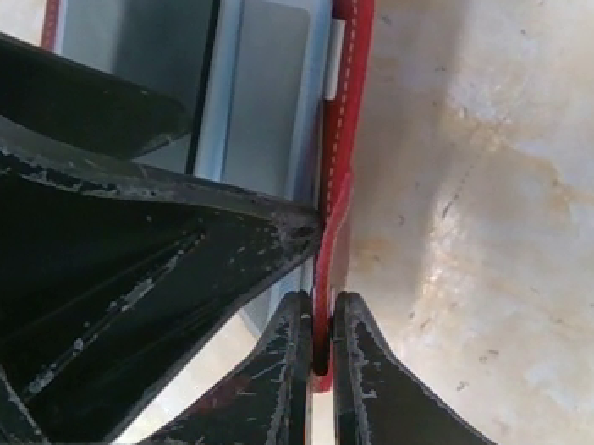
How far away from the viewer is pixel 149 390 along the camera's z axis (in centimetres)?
15.8

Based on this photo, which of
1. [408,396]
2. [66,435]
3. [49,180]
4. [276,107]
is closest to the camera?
[408,396]

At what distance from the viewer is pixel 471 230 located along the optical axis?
0.22 metres

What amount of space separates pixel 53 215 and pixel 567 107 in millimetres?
140

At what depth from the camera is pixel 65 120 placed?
214 millimetres

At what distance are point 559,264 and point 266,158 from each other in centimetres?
9.1

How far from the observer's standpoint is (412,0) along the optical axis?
21.3cm

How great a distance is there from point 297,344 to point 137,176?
0.05 m

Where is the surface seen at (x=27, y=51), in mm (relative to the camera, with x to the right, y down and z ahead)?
(-72, -46, 200)

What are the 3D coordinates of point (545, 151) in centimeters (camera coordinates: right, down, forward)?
(7.2, -2.0, 20.5)

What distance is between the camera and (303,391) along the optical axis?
9.6 centimetres

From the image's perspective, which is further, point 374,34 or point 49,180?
point 374,34

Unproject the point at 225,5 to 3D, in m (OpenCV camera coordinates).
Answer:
(-0.021, -0.064, 0.216)

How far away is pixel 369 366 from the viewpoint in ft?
0.33

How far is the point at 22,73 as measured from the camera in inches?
7.93

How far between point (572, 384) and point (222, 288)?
0.376 feet

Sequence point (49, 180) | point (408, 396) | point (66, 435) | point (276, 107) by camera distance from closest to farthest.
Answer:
point (408, 396) < point (49, 180) < point (66, 435) < point (276, 107)

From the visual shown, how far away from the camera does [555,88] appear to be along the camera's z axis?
20.1 cm

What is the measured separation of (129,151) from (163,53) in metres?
0.03

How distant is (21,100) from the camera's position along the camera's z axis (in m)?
0.20

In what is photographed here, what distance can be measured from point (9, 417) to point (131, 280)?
3.4 cm

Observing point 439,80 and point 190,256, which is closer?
point 190,256

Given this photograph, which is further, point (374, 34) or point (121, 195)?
point (374, 34)
